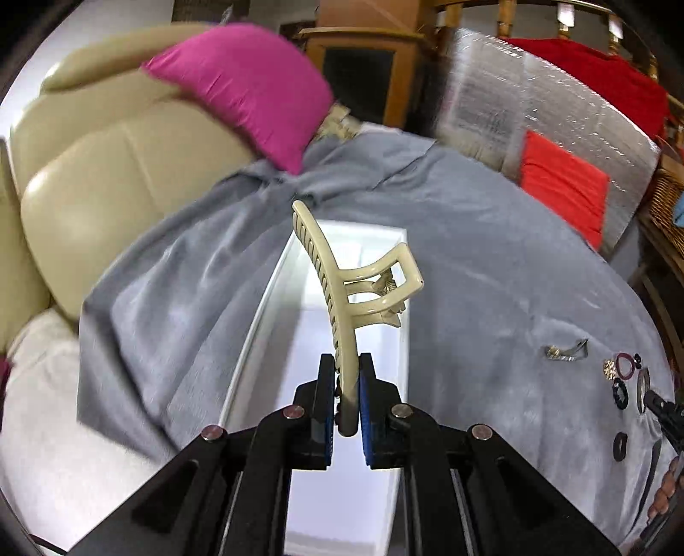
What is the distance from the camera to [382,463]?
66 millimetres

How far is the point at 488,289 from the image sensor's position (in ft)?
1.115

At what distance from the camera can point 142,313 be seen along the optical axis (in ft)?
0.860

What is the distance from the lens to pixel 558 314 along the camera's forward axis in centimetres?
32.9

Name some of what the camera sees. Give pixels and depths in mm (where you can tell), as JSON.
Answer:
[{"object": "white tray", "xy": [274, 308], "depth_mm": 284}, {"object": "hair clip", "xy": [342, 300], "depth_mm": 120}, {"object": "beige sofa", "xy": [107, 180]}, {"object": "grey blanket", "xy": [492, 257], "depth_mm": 407}]

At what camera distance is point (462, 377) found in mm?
240

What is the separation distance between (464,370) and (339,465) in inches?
6.17

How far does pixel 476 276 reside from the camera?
35.6 centimetres

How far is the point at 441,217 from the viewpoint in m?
0.481

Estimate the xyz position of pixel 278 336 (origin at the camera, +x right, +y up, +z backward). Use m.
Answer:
(-0.064, -0.044, -0.263)

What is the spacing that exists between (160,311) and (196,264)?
0.084 m

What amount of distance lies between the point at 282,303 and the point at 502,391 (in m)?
0.263

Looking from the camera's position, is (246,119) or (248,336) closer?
(248,336)

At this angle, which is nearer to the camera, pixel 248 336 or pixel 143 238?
pixel 248 336

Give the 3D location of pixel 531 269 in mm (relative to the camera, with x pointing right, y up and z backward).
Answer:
(365, 47, -408)

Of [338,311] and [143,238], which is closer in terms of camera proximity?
[338,311]

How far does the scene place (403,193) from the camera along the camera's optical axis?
1.771ft

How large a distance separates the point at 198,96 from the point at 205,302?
15.04 inches
